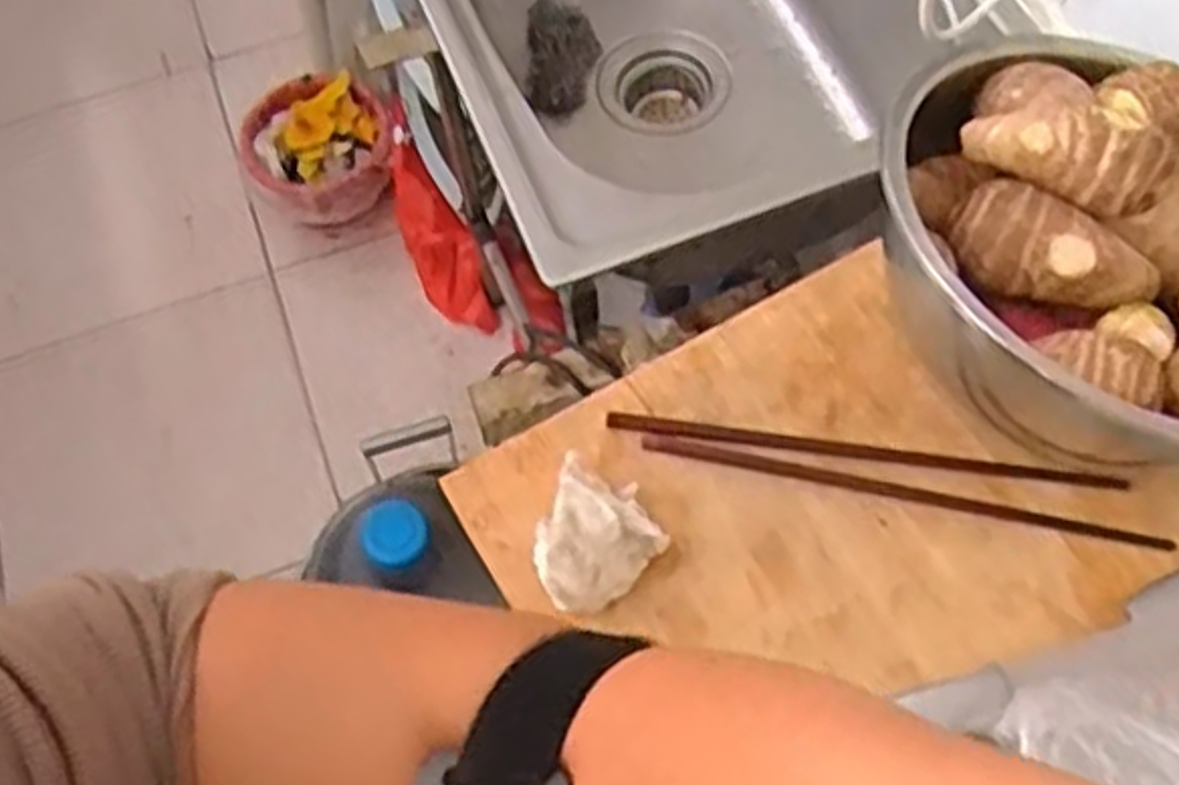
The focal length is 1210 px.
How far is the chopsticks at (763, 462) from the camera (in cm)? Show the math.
Edges: (641, 437), (1171, 540)
True size ≈ 26.3 cm
Size in the image = sqrt((1171 - 641)^2 + (540 - 437)^2) = 540 px
Distance from the camera = focal length * true size / size in the image = 1210 * 26.3 / 540 = 58.9 cm
